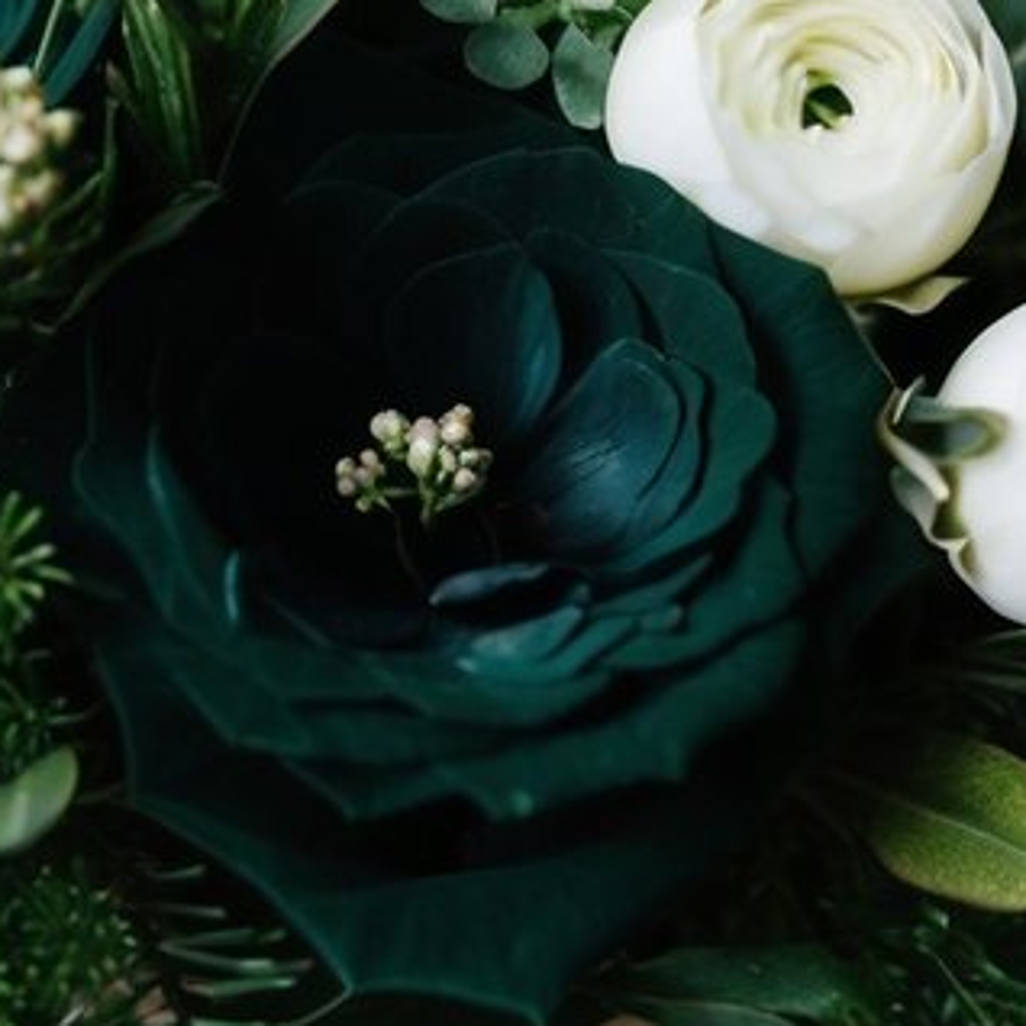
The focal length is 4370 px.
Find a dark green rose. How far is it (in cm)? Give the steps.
Pixel: (501, 614)
Edge pixels: (379, 56), (550, 1014)
Apparent span = sqrt((550 - 379)**2 + (1014 - 56)**2) = 973 px
Actual span ~ 9.9 cm
Depth = focal length * actual span / apparent span = 4370 * 9.9 / 973 = 44.5 cm
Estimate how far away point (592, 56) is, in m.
0.462
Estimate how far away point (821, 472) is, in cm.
44.0
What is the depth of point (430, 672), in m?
0.435
